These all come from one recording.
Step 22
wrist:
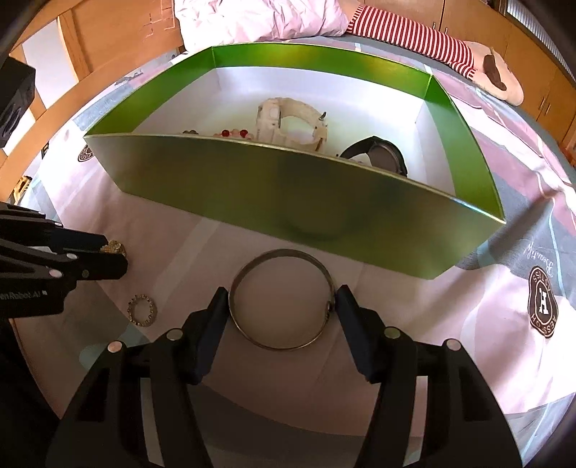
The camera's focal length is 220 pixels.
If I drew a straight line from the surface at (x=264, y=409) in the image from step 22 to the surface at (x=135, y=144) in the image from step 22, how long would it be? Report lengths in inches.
6.4
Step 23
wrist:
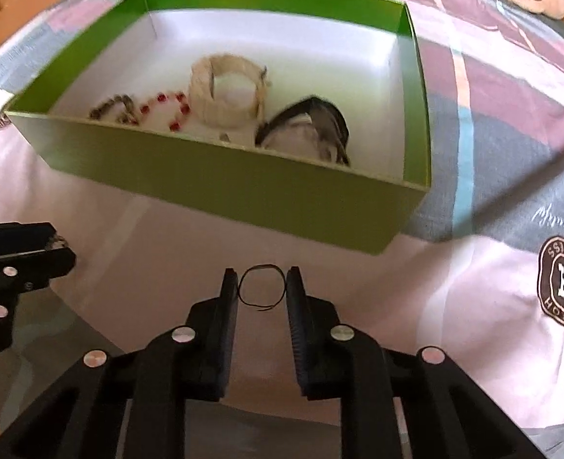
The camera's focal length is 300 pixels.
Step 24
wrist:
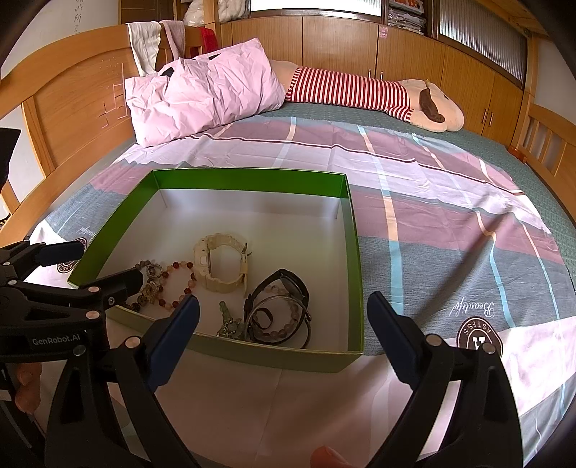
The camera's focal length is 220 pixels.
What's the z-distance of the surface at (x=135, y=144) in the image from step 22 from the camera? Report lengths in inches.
3.9
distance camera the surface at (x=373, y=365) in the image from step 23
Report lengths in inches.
2.7
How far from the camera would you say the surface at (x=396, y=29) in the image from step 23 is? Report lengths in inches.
8.3
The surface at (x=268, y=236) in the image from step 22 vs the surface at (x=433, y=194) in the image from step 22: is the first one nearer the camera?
No.
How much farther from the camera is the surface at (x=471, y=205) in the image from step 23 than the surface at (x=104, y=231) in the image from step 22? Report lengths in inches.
1.5
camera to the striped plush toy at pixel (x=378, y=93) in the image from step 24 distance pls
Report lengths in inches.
28.6
